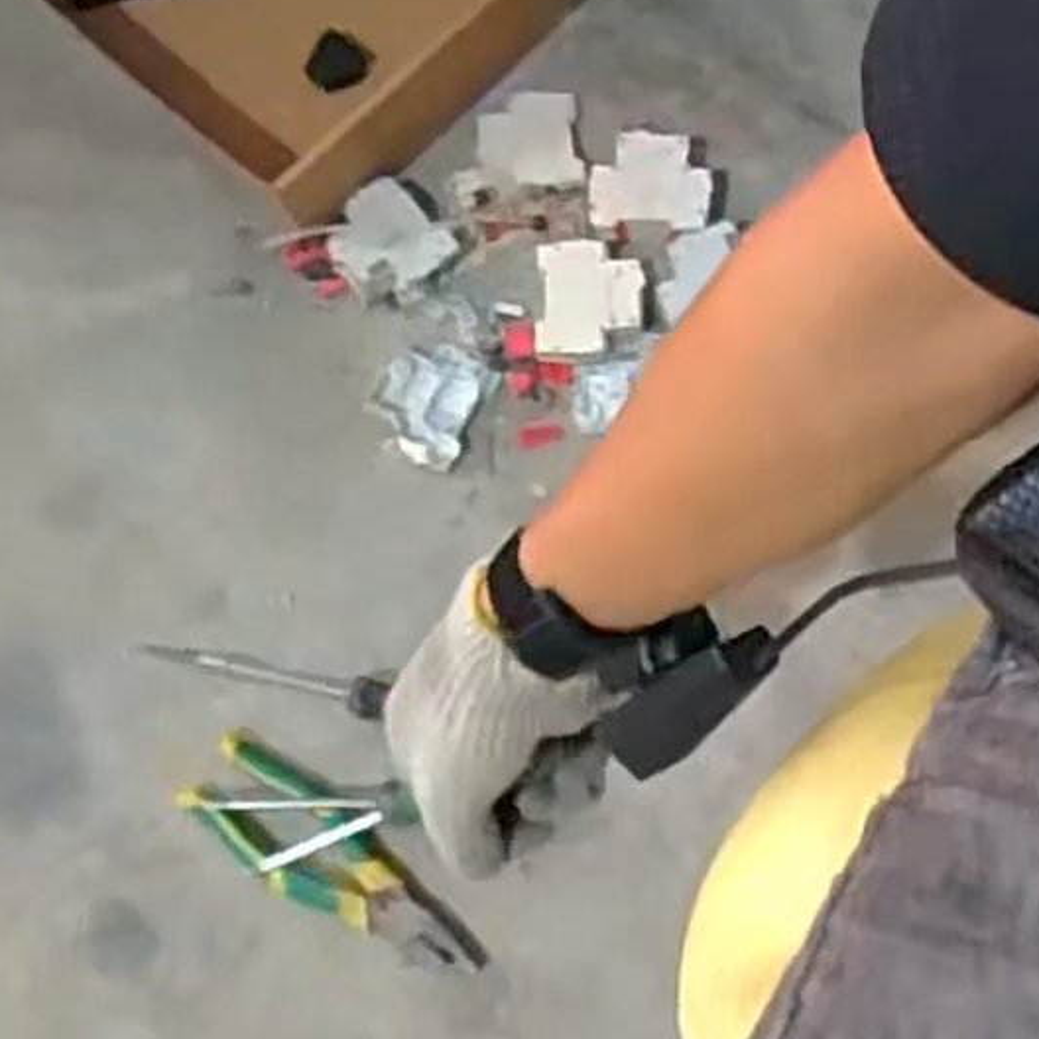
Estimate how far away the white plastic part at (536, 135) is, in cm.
101.5
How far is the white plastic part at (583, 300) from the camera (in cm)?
96.6
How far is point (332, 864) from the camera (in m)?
0.85
